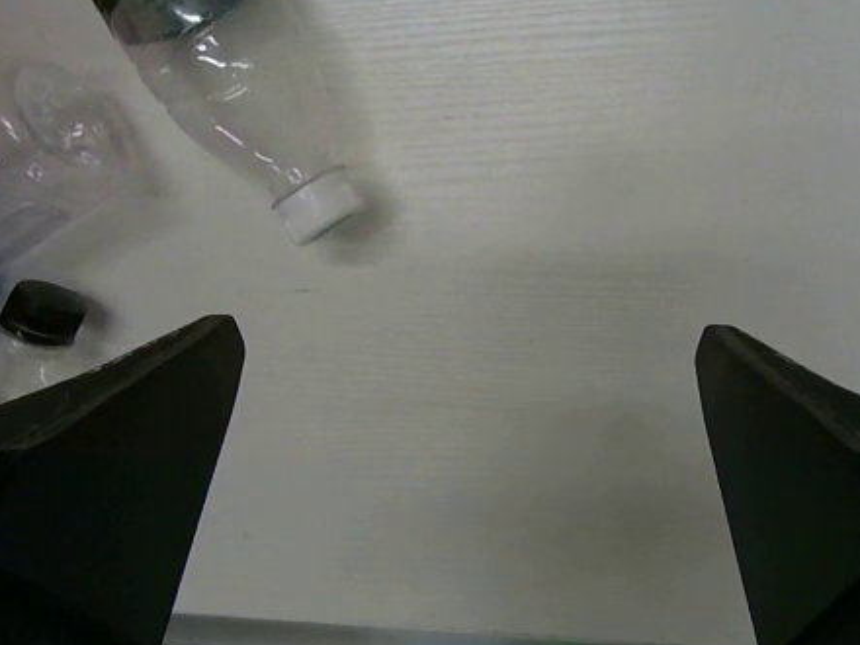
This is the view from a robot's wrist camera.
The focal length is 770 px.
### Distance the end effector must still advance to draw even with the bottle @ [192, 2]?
Around 16.2 cm

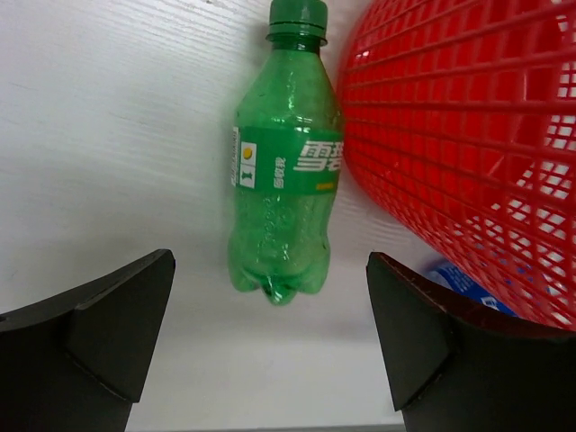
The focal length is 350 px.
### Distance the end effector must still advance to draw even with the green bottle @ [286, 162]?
Around 4.8 cm

